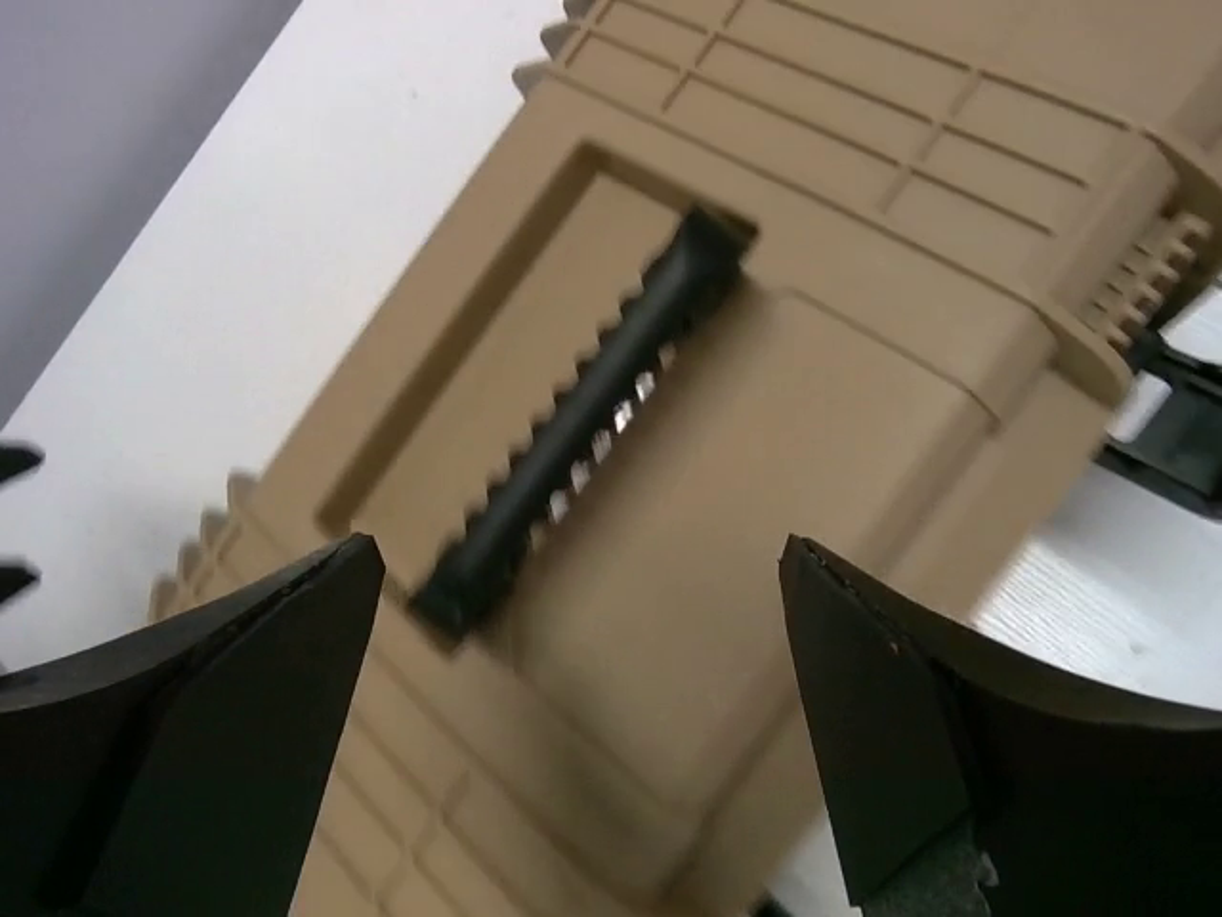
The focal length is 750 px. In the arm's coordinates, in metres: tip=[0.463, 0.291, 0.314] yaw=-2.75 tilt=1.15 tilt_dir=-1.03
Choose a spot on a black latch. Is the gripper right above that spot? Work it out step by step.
Black latch: pixel (1173, 459)
Spot straight below the gripper: (670, 584)
Error right in the picture ~ 0.162 m
Error up in the picture ~ 0.048 m
Picture right, in the arm's axes = (cos(yaw), sin(yaw)) = (cos(-2.75), sin(-2.75)) = (-0.924, -0.382)
Picture up, in the arm's axes = (-sin(yaw), cos(yaw)) = (0.382, -0.924)
Move = error right * picture right + error up * picture up = 0.162 * (-0.924, -0.382) + 0.048 * (0.382, -0.924) = (-0.131, -0.106) m
Target = tip + move = (0.463, 0.291) + (-0.131, -0.106) = (0.332, 0.185) m
Length of the move = sqrt((-0.131)**2 + (-0.106)**2) = 0.169 m
Lined up (within 0.02 m)? 0.169 >= 0.02, so no
